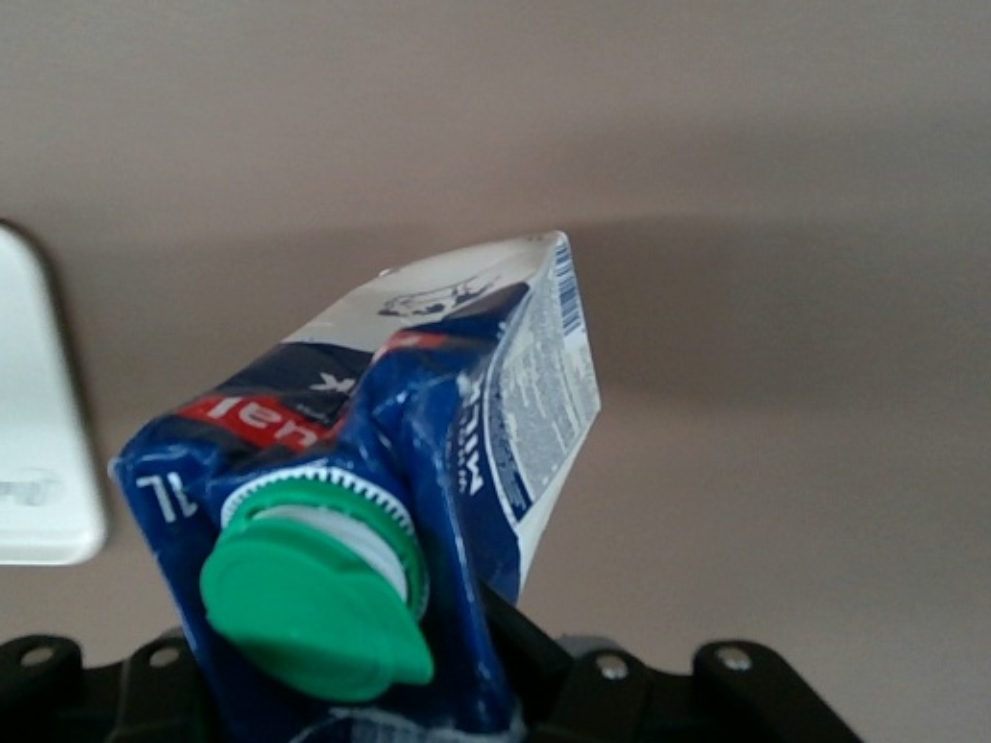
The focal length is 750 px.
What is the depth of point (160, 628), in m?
0.490
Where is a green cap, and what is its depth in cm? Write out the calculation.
Location: (294, 596)
Edge pixels: (226, 527), (432, 664)
Apparent span = sqrt((432 - 226)**2 + (664 - 527)**2) = 247 px
True span ~ 3.3 cm
Depth = focal length * true span / apparent span = 750 * 3.3 / 247 = 10.0 cm
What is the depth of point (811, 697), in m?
0.097
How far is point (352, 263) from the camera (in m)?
0.388
